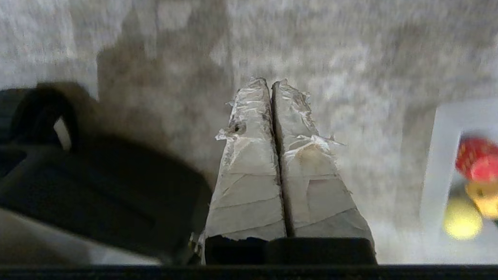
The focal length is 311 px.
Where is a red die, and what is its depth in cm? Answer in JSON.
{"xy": [481, 159], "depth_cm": 45.3}
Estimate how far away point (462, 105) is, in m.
0.452
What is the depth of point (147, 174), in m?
0.478
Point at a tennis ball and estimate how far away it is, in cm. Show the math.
Position in the image: (461, 221)
Edge pixels: (462, 195), (462, 240)
Size in the image = 240 - 195 = 45 px
Physical size ≈ 7.3 cm
Depth = focal length × physical size / size in the image = 311 × 7.3 / 45 = 50.5 cm
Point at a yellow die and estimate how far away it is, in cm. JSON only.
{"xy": [491, 198], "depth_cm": 47.4}
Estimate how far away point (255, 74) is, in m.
0.441
